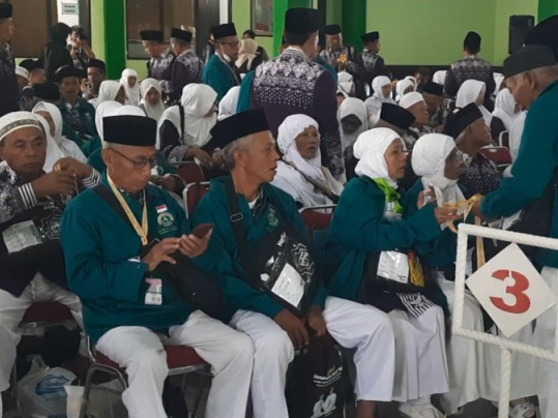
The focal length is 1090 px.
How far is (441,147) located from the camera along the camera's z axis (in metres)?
4.32

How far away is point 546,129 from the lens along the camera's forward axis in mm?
3675

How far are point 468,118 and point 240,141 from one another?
174 cm

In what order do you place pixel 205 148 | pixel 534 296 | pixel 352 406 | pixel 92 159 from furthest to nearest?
1. pixel 205 148
2. pixel 92 159
3. pixel 352 406
4. pixel 534 296

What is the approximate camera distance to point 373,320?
4.04 meters

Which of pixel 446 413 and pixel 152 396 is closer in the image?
pixel 152 396

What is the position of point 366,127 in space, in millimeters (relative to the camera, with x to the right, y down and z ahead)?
(618, -568, 7599)

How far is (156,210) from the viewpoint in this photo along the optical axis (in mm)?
3884

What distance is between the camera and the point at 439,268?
14.8 ft

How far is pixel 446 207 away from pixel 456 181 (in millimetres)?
534

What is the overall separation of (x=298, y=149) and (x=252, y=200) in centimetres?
124

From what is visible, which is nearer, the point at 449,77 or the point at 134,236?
the point at 134,236

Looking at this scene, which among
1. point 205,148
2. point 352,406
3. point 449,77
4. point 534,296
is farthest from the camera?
point 449,77

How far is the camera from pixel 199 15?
1962cm

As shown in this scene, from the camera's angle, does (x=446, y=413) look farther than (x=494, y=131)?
No

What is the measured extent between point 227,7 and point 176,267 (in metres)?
16.5

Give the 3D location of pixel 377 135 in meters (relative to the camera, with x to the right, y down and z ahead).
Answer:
(0.38, -0.29, 4.20)

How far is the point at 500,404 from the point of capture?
3.20 m

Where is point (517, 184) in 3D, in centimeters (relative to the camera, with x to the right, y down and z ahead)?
(83, -9, 374)

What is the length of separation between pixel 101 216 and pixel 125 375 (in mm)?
541

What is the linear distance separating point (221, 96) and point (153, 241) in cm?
431

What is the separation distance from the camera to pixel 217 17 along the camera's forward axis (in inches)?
784

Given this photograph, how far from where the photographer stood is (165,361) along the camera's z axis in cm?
361
